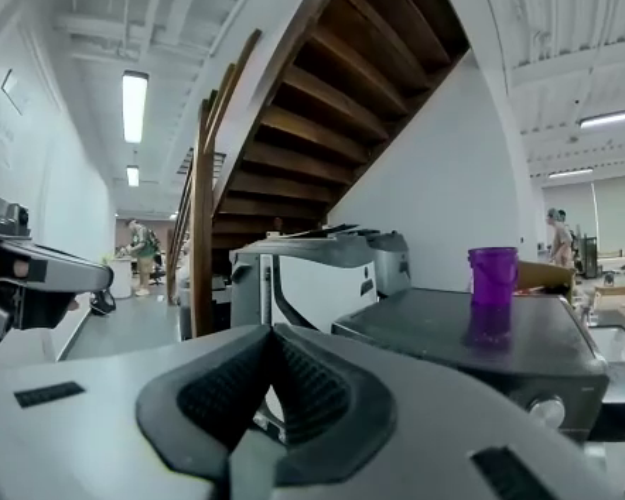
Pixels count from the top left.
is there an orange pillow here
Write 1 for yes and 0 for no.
0
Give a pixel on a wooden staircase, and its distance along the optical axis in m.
<306, 76>, 1.02m
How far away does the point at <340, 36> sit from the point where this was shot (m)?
About 0.88m
